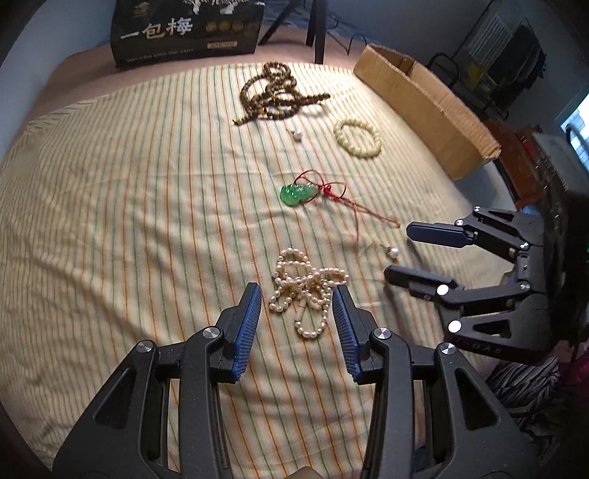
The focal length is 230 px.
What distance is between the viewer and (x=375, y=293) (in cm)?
16.0

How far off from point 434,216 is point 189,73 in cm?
34.2

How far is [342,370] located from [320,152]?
0.599 ft

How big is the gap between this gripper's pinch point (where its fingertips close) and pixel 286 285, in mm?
15

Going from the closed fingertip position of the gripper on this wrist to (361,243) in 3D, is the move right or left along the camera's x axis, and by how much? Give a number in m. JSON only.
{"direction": "right", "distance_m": 0.052}

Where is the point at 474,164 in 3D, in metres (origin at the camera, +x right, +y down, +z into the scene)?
(0.230, -0.088, 0.213)

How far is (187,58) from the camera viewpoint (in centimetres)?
24.1

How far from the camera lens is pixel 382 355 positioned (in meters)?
0.065

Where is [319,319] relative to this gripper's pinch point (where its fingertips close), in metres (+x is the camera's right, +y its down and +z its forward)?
(0.016, 0.023, 0.012)

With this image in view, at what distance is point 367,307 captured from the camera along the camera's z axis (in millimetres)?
154

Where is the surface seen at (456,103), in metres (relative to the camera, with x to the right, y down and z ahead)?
(0.313, -0.250, 0.303)

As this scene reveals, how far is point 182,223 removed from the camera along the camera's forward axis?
144 mm

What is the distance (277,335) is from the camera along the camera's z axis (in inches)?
5.21

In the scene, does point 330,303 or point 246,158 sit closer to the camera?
point 330,303

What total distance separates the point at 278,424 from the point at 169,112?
0.283 m

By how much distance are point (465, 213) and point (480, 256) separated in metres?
0.060

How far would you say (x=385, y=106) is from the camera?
285mm

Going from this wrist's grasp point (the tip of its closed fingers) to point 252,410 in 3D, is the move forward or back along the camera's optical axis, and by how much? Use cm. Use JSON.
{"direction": "back", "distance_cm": 2.3}

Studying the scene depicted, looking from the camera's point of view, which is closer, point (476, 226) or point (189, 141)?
point (476, 226)

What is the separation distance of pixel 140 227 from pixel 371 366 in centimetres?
15.9

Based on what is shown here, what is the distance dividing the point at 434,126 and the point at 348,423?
33.9 cm

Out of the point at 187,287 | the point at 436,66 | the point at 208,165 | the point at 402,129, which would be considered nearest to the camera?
the point at 187,287

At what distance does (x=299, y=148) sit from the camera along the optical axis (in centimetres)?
19.7

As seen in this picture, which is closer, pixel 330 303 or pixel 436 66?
pixel 330 303

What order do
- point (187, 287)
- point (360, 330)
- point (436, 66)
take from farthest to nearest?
point (436, 66) > point (187, 287) > point (360, 330)

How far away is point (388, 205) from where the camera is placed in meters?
0.199

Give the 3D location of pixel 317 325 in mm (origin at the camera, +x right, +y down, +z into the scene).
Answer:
(15, 61, 141)
